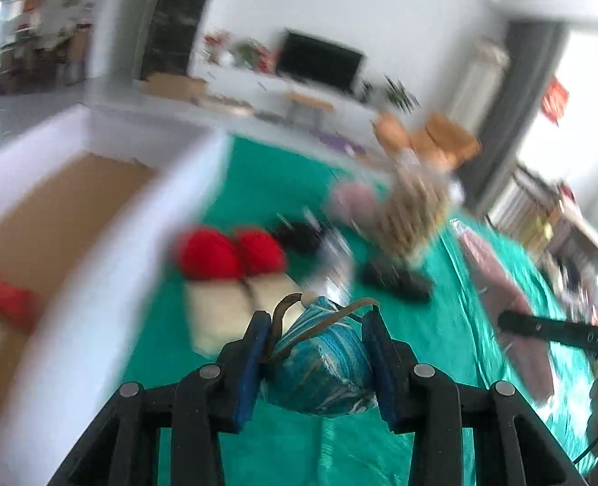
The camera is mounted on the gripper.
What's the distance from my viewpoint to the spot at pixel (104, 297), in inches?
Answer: 7.2
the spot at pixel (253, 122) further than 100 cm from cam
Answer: yep
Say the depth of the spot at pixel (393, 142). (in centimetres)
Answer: 178.3
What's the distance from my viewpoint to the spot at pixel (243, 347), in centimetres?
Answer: 8.9
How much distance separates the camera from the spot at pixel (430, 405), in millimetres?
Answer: 57
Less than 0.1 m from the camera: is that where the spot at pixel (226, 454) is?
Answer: nope
